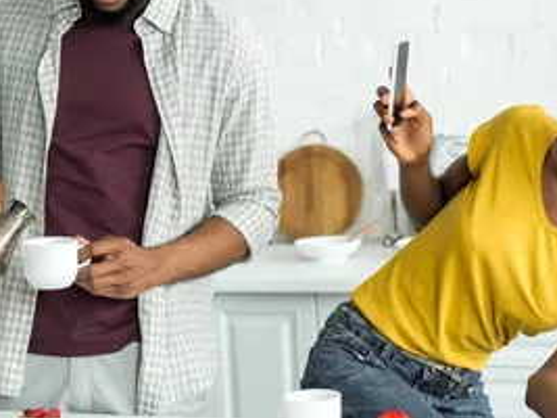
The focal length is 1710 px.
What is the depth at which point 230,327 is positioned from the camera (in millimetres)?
4164

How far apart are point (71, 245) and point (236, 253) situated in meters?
0.42

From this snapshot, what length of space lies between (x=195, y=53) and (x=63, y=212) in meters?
0.34

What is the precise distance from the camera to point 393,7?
4.52 metres

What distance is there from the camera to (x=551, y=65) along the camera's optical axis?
4.39 m

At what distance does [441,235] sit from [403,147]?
156 millimetres

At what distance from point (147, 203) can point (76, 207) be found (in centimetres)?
12

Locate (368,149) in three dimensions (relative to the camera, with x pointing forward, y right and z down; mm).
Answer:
(4589, 241, -159)

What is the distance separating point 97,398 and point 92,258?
310mm

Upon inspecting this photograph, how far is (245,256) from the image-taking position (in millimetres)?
2885

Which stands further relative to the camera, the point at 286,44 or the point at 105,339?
the point at 286,44

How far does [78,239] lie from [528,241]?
700 mm

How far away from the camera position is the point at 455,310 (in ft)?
8.92

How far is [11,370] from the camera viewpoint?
9.29ft

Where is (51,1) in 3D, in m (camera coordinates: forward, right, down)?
(2.88, -0.38, -0.35)

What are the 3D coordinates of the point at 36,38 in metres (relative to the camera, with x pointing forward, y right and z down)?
(2.85, -0.40, -0.28)

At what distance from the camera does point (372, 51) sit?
4552 mm

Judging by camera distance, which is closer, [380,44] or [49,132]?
[49,132]

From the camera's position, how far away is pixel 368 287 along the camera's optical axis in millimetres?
2815

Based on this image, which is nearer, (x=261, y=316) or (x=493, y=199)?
(x=493, y=199)

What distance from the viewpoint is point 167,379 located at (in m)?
2.83
